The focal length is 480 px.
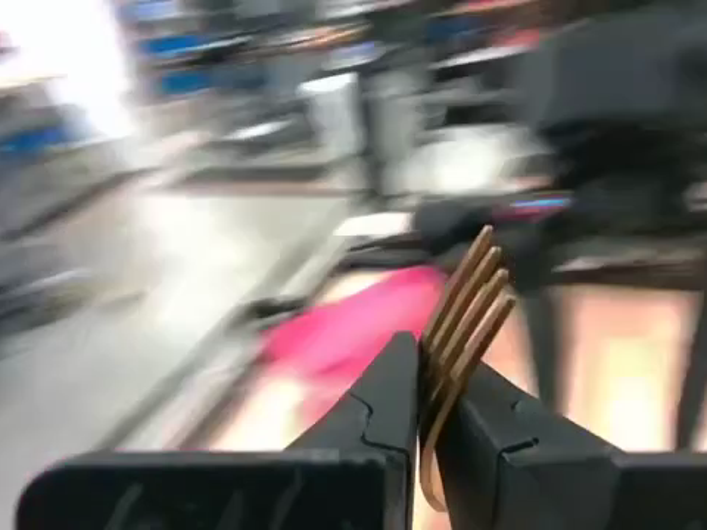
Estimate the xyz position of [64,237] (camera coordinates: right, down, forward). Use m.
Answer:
(-2.056, -0.194, 3.487)

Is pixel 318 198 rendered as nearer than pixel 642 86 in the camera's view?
No

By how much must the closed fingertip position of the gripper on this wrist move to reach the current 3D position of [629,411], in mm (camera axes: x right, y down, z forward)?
(226, 108, 293)

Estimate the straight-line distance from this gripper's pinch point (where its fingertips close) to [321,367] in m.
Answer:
0.37

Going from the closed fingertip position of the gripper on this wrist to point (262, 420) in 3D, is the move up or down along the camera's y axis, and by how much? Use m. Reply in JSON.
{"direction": "down", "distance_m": 0.133}

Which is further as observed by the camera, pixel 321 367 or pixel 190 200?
pixel 190 200

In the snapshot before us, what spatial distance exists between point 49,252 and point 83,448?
202.8cm

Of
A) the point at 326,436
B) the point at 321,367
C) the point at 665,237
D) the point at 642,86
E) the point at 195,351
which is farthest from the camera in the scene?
the point at 195,351

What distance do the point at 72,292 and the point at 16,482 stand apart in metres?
1.35

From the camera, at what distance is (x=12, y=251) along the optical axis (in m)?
3.29

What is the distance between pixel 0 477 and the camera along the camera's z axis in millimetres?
1643

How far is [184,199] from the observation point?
12.365 ft

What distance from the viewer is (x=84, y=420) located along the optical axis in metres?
1.82

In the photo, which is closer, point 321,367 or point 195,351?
point 321,367

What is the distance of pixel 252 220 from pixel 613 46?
10.365 ft

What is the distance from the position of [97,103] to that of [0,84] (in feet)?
2.17

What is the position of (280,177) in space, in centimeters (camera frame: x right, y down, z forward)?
(-57.7, -70.1, 386.0)

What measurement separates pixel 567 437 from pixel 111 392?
2.18 meters

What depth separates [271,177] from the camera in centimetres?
389.5

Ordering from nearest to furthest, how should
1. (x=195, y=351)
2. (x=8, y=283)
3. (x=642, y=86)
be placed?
(x=642, y=86), (x=195, y=351), (x=8, y=283)

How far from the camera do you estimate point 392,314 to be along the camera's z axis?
50.2 centimetres

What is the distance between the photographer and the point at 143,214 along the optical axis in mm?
3651

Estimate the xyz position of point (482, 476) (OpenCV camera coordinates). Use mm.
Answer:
(18, 29, 64)

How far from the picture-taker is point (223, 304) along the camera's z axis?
2.37m

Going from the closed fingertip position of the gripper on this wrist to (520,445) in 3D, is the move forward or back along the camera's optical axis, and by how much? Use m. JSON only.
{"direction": "back", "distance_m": 0.051}

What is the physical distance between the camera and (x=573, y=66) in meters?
0.15

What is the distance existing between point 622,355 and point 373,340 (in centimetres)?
24.9
